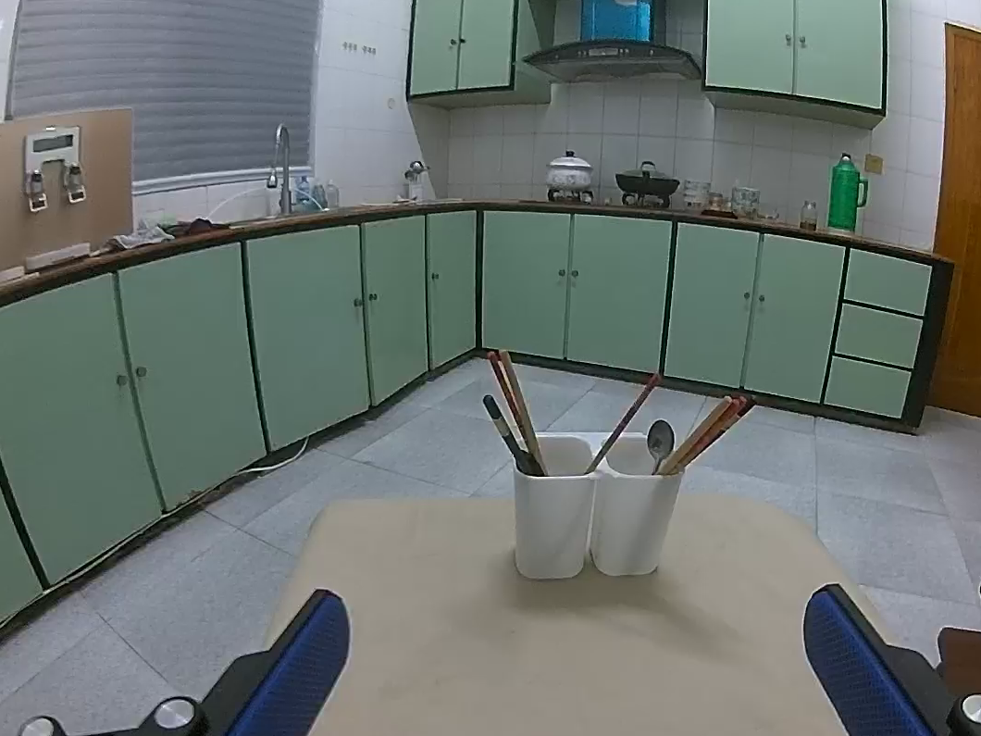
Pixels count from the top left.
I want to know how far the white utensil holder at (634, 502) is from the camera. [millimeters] Its depth is about 497 millimeters.
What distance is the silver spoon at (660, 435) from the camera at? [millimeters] About 546 millimeters.
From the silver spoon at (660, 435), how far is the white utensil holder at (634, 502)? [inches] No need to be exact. I get 3 inches.
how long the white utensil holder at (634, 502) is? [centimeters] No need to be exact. Probably 13 centimeters.
